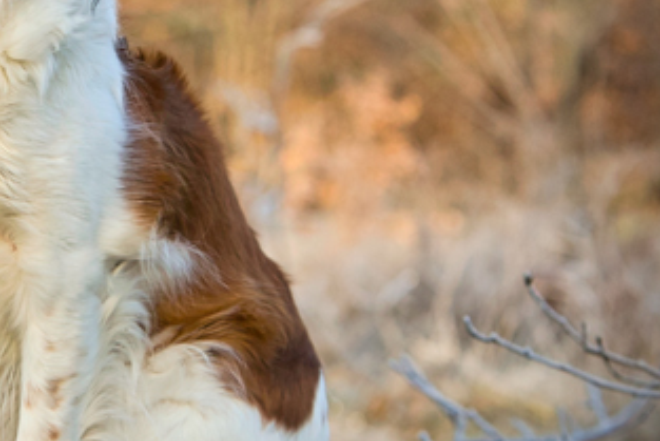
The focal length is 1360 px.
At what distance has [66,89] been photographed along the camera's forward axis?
2.34 meters

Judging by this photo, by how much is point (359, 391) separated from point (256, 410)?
524 centimetres

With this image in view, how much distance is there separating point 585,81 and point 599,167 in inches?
25.9

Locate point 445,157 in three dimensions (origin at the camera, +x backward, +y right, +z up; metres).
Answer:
(-12.02, 1.01, 0.56)

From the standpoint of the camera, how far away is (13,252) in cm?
237

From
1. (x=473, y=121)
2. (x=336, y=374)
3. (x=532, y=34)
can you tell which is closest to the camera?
(x=336, y=374)

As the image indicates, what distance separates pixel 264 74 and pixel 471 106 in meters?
2.01

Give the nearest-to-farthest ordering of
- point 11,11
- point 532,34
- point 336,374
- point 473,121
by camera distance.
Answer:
1. point 11,11
2. point 336,374
3. point 532,34
4. point 473,121

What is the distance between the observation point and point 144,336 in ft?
8.35

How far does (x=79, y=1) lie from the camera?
2377 mm

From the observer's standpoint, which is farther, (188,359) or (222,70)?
(222,70)

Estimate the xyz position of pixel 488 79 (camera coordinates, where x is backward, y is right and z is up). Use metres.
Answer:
(-10.87, 1.25, 1.13)

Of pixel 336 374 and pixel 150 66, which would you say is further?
pixel 336 374

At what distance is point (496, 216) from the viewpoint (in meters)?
9.16

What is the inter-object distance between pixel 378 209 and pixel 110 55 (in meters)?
8.24

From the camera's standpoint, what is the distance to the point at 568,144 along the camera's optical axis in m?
9.16

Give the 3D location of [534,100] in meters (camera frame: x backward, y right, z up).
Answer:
(-9.44, 1.40, 0.83)

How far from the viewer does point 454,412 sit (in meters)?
3.14

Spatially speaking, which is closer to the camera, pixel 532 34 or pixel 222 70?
pixel 532 34

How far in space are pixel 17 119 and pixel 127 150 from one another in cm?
24

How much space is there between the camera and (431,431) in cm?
730

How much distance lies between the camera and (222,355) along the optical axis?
2.52 meters

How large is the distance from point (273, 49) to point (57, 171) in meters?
10.5
